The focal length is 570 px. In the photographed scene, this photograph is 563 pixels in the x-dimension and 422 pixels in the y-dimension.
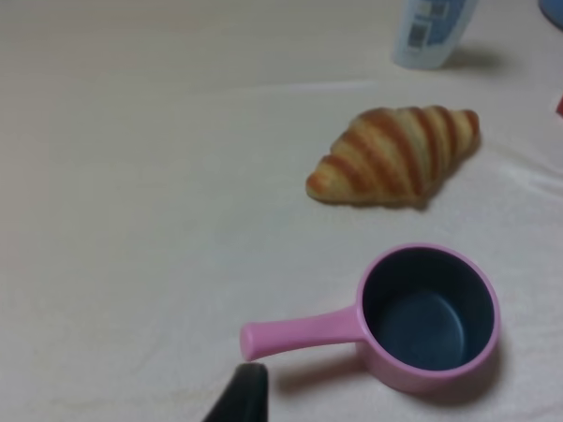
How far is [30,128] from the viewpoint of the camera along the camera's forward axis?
46.2 cm

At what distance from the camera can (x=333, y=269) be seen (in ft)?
1.300

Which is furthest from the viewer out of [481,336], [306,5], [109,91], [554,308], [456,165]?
[306,5]

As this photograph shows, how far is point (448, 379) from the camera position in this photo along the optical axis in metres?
0.309

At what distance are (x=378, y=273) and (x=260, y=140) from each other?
0.164m

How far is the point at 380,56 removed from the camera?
51.0cm

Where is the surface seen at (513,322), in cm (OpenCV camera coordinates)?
(15.5, 7.5, 37.8)

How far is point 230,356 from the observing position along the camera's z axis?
0.364 metres

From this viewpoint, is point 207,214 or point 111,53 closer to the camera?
point 207,214

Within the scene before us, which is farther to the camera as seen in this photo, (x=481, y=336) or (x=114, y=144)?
(x=114, y=144)

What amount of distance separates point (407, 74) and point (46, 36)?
321mm

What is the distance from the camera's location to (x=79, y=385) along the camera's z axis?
354 mm

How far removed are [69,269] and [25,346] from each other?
58 mm

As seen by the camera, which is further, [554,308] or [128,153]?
[128,153]

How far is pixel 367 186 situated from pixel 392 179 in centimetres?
1.8

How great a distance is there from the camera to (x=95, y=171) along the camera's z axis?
0.441 m

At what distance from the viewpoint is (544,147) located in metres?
0.458

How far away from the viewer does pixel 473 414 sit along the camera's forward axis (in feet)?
1.134

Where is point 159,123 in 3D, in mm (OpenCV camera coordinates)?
(-99, -71, 467)

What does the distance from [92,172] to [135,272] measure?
0.095 m

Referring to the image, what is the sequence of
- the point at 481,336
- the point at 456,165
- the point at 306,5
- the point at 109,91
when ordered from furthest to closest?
1. the point at 306,5
2. the point at 109,91
3. the point at 456,165
4. the point at 481,336

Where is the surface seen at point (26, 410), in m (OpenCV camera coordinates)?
(-0.153, 0.120, 0.346)

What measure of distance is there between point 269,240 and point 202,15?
9.70 inches
